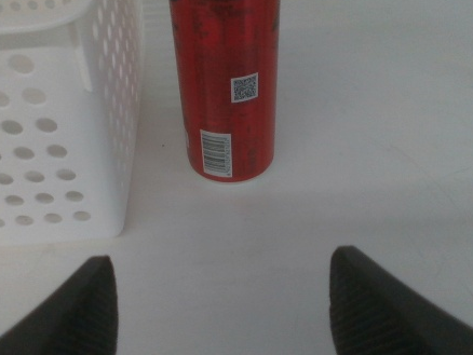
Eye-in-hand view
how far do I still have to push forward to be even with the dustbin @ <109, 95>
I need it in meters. 0.138m forward.
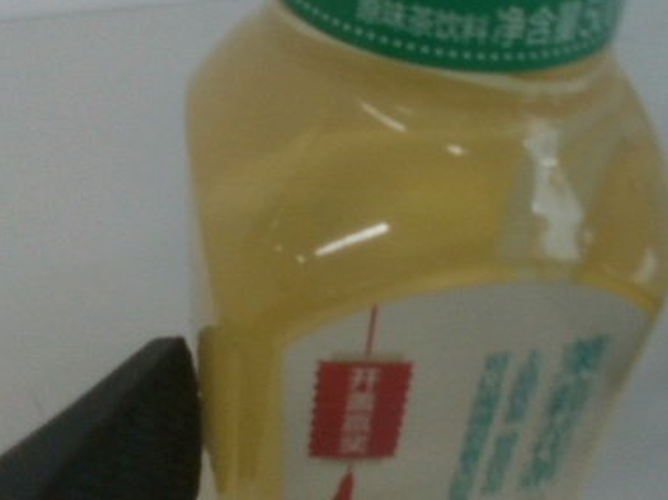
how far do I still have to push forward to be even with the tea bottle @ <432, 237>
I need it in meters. 0.180m forward.
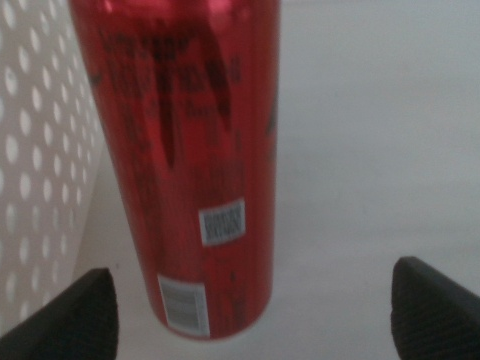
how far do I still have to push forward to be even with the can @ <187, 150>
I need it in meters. 0.023m forward.
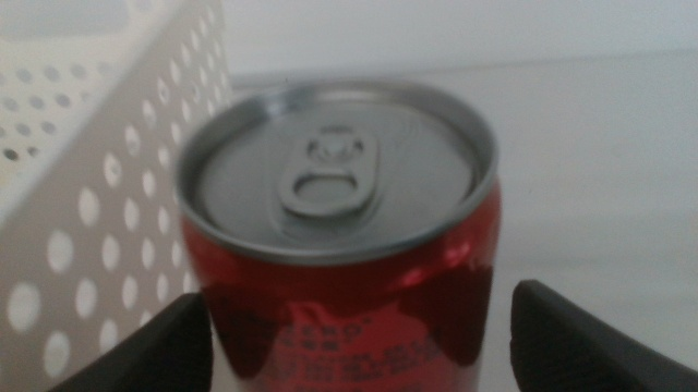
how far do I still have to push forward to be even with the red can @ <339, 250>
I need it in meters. 0.018m forward.
